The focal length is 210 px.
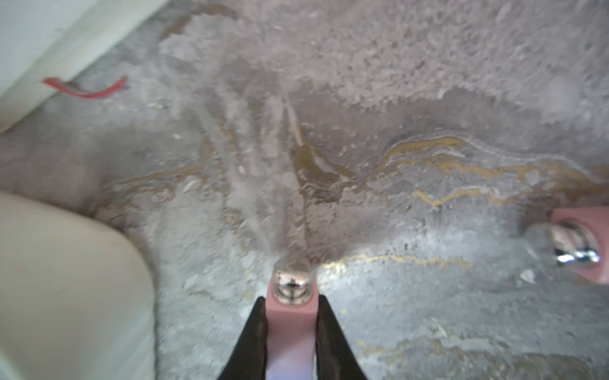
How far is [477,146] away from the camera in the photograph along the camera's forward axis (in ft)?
0.279

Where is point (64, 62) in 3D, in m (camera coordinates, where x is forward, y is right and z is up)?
(0.102, -0.110, 0.056)

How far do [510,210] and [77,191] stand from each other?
0.739ft

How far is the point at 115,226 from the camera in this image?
0.130 m

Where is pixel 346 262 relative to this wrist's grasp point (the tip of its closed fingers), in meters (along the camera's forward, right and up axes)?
(0.013, 0.027, 0.015)

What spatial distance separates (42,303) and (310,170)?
0.116 m

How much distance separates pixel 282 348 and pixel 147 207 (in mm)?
101

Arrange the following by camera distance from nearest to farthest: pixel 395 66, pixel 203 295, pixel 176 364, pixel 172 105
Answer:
pixel 395 66 → pixel 172 105 → pixel 203 295 → pixel 176 364

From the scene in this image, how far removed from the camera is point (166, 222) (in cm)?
12.2

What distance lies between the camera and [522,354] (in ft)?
0.340

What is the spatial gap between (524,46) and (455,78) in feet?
0.073

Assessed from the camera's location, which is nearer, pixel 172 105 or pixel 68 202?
pixel 172 105

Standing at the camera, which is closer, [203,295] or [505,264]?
[505,264]

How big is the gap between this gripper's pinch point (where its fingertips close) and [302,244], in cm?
2.8

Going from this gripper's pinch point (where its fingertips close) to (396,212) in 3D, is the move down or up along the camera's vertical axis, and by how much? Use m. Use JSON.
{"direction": "up", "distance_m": 0.040}

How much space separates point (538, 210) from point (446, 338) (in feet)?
0.233

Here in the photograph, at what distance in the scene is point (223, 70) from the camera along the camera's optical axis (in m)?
0.095

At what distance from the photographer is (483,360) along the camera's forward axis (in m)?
0.108

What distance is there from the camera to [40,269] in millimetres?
88

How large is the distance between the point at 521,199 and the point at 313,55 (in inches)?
4.00

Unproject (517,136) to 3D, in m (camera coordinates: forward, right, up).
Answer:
(0.082, 0.087, 0.018)

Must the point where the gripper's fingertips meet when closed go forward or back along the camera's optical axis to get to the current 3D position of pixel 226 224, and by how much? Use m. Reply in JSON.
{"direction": "forward", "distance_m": 0.020}

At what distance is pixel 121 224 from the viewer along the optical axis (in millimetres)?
129

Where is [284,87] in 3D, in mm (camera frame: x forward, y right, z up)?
(93, -3, 41)

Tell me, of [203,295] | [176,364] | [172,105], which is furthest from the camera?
[176,364]

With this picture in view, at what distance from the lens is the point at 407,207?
0.315ft
